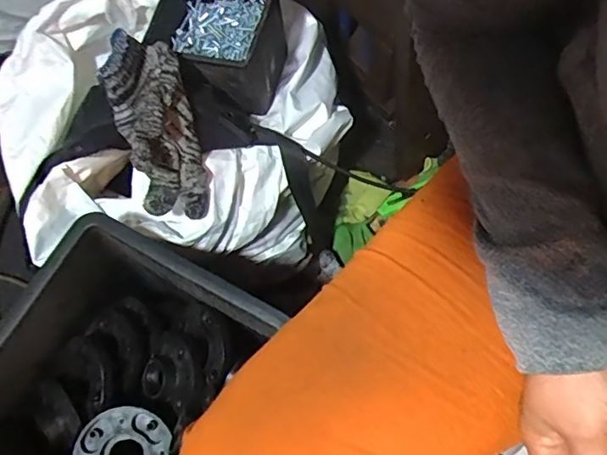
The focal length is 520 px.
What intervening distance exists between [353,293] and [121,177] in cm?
44.2

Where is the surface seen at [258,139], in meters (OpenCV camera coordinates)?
(-0.054, -0.104, 0.620)

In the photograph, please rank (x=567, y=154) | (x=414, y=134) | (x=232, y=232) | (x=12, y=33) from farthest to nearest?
(x=12, y=33) → (x=414, y=134) → (x=232, y=232) → (x=567, y=154)

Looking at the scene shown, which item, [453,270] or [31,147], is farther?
[31,147]

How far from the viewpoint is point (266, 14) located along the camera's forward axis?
0.57 meters

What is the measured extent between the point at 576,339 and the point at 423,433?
0.11 m

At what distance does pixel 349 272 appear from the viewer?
1.315 ft

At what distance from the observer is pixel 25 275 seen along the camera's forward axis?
79.8 cm

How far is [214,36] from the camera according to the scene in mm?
616

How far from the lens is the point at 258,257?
0.69 m

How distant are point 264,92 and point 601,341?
18.54 inches

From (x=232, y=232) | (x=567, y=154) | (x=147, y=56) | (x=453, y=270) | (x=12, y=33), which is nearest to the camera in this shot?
(x=567, y=154)

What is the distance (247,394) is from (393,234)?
0.16 m

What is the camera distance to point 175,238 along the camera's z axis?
1.852 ft

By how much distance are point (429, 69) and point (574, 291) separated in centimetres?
17.3

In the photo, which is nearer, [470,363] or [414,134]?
[470,363]

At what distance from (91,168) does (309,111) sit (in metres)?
0.27

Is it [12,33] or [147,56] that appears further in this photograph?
[12,33]

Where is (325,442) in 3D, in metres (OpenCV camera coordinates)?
(0.014, 0.135, 0.329)

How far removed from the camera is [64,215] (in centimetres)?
59.9

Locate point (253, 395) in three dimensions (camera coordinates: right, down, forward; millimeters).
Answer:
(-34, 111, 347)

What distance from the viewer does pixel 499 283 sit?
0.33 m

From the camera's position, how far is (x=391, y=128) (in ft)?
2.84
